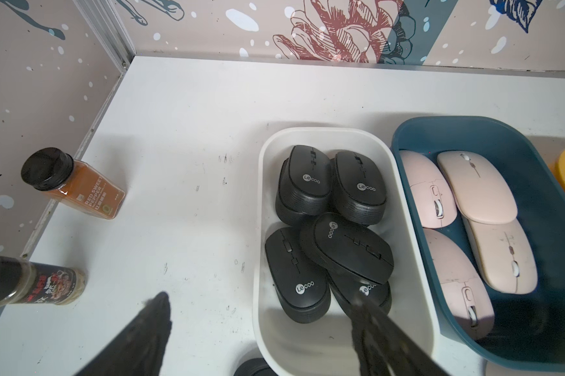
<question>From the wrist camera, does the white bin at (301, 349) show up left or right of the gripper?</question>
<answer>right</answer>
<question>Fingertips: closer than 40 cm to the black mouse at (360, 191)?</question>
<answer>yes</answer>
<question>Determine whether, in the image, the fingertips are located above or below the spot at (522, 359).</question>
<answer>above</answer>
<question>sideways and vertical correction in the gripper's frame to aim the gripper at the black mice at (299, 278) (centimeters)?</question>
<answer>right by 4.5 cm, down by 11.0 cm</answer>
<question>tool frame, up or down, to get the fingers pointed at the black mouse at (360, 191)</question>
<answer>down</answer>
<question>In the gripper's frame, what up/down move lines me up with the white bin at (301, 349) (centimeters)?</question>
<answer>down by 17.0 cm</answer>
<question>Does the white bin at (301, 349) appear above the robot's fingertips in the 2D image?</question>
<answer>no</answer>
